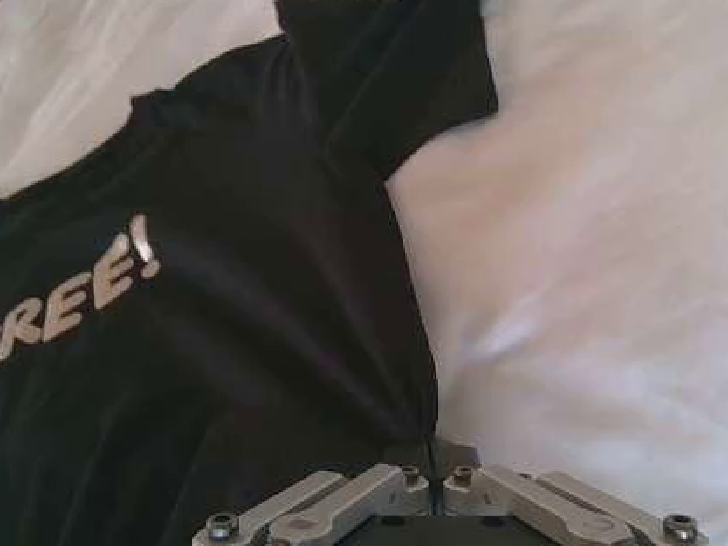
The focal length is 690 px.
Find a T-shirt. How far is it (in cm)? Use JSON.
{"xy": [140, 342], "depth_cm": 37.9}
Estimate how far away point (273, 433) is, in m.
0.29
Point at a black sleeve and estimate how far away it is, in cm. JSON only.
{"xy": [395, 67], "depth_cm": 40.0}
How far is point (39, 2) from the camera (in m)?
1.18
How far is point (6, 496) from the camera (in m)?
0.34
